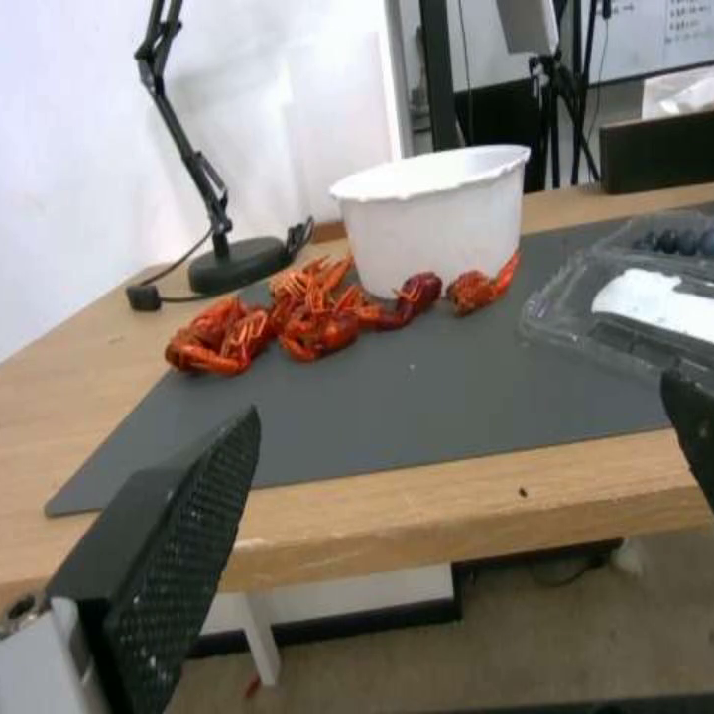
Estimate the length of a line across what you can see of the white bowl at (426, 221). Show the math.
Physical size ~ 18.0 cm
Opposite edges: (349, 238), (520, 202)
Apparent size = sqrt((520 - 349)**2 + (238 - 202)**2) = 175 px
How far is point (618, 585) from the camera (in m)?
1.155
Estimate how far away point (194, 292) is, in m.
0.691
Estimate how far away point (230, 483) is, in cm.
10.1
